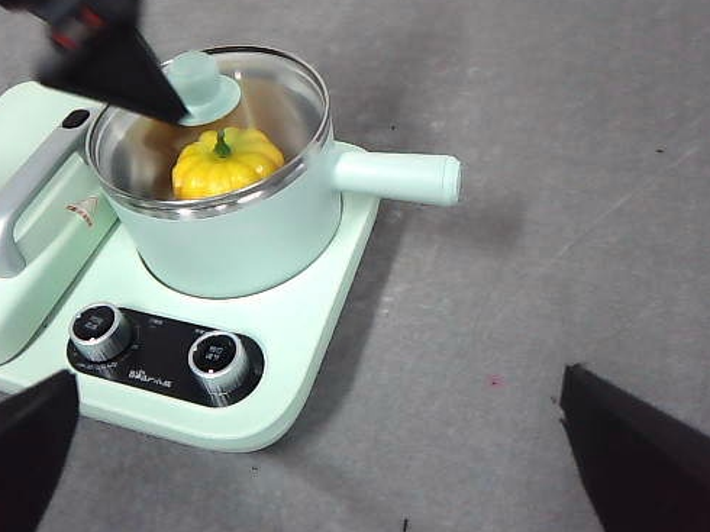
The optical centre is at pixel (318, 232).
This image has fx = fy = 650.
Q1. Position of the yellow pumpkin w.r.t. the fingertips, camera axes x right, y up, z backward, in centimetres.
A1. (-6.4, 8.1, -32.8)

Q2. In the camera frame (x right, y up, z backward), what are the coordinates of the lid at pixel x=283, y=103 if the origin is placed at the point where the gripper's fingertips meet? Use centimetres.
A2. (-2.5, 11.8, -32.3)

